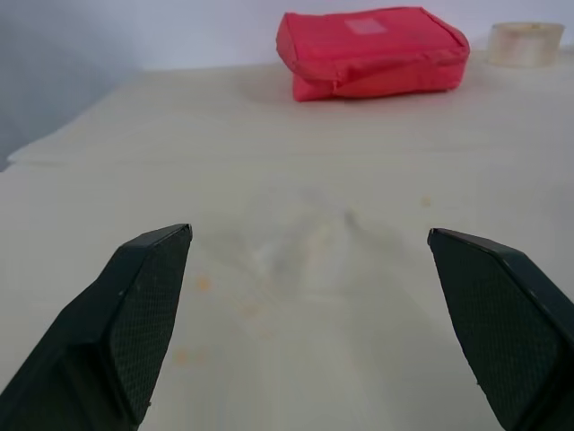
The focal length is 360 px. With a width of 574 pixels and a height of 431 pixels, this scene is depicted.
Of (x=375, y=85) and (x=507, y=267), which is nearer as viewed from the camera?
(x=507, y=267)

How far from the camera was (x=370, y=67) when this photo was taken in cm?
43.8

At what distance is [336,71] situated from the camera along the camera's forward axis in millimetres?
443

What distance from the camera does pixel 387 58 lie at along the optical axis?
437mm

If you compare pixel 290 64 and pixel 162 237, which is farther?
pixel 290 64

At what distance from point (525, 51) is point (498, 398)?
67.8 centimetres

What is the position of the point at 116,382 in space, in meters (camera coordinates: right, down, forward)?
(-0.030, 0.029, 0.061)

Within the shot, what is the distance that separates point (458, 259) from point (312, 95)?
0.422 metres

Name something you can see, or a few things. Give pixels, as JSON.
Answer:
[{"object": "red zipped fabric pouch", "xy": [373, 49]}]

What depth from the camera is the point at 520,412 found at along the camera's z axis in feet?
0.212

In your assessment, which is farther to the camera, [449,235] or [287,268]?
[287,268]

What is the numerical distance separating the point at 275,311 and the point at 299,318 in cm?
1.4

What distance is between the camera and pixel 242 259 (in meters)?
0.227

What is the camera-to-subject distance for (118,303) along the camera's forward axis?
6.2 cm

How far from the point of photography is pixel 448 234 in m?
0.094

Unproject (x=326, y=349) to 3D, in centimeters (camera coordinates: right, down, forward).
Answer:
(1.8, 6.1, 16.1)

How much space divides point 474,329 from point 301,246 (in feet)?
0.516

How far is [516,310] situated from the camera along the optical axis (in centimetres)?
6.6
